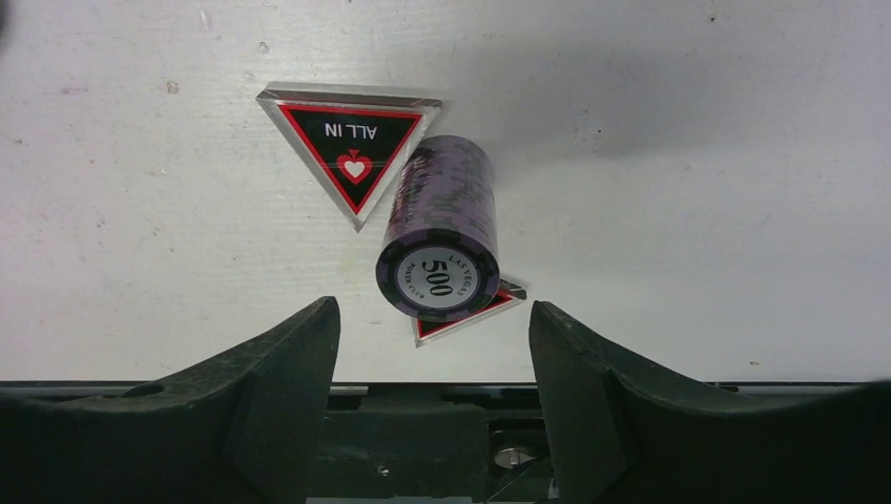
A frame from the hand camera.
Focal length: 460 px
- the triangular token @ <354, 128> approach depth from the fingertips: 7.2 cm
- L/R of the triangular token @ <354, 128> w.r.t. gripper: left
